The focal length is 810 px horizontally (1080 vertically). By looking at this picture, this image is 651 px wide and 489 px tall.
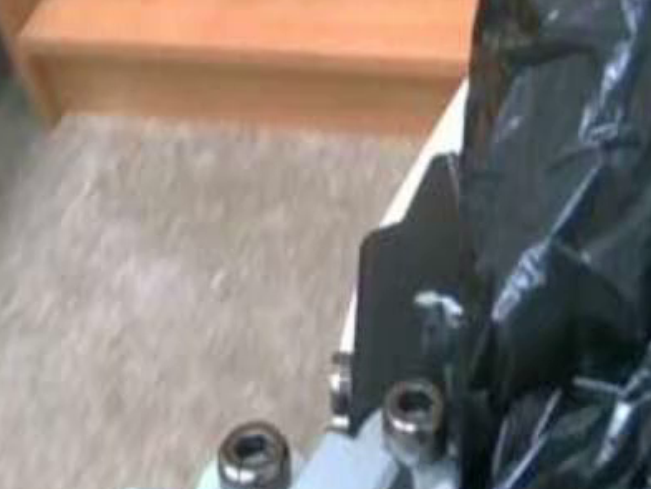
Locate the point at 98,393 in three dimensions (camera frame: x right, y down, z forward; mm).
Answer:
(-140, 69, 513)

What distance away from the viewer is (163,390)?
0.506 meters

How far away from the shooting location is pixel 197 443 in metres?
0.482

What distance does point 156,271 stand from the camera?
1.827 ft

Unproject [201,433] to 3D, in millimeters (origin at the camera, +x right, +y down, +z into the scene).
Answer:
(-72, 83, 485)

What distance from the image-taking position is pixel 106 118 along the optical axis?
0.646 metres

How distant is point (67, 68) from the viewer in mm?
619

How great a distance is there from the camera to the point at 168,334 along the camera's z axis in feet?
1.732

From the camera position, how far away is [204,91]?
0.603m

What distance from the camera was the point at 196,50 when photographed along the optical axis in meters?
0.567

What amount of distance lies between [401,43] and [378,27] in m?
0.022

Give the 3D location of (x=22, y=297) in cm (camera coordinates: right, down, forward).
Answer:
(-20.6, 2.6, 56.6)

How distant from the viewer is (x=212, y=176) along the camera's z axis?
595 mm
